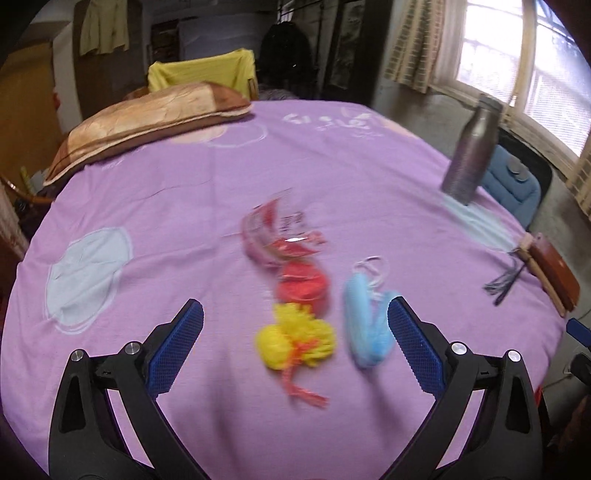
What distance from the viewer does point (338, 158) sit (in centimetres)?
39.7

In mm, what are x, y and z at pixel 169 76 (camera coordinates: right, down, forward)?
(-658, -827, 820)

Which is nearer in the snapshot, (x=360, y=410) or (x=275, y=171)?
(x=360, y=410)

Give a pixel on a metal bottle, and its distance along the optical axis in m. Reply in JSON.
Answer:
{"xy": [471, 155], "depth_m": 0.286}

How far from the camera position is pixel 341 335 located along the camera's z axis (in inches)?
7.00

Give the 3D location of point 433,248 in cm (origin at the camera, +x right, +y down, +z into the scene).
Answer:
(17.6, 1.6, 25.6)

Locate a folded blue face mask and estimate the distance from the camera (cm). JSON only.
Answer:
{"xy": [366, 325], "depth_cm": 15.1}

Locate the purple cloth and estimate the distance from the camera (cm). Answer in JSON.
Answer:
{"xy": [185, 192], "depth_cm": 30.0}

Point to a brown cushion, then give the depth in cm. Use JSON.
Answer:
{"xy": [148, 122], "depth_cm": 40.9}

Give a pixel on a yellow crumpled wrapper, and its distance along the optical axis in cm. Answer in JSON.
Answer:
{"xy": [296, 338], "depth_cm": 14.3}

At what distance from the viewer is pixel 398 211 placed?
0.30 meters

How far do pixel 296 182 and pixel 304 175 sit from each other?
0.083ft

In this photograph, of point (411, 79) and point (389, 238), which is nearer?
point (389, 238)

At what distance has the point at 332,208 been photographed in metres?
0.29

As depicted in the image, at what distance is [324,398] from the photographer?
13.9 centimetres

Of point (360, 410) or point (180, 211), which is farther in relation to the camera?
point (180, 211)

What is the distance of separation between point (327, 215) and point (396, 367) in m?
0.19

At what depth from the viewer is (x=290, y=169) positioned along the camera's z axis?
0.36m

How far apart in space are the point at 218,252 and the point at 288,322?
11.7 centimetres

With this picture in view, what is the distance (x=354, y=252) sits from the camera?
0.24 m

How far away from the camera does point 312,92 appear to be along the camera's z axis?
2149 mm

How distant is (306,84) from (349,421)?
8.798 ft
